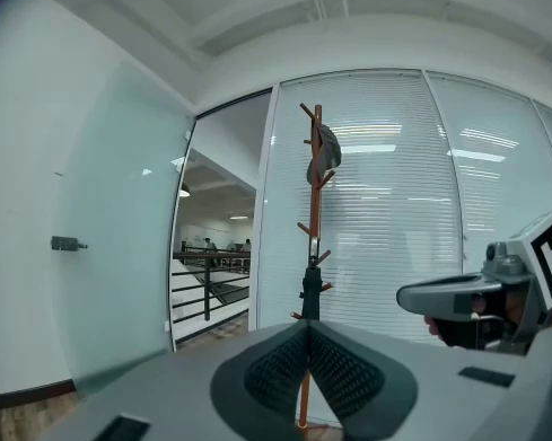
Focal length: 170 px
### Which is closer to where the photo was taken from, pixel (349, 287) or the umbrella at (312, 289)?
The umbrella at (312, 289) is closest.

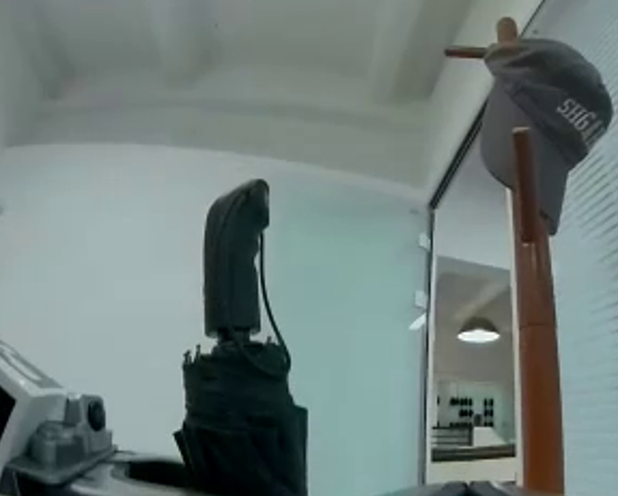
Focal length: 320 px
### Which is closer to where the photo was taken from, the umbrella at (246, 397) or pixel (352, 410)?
The umbrella at (246, 397) is closest.

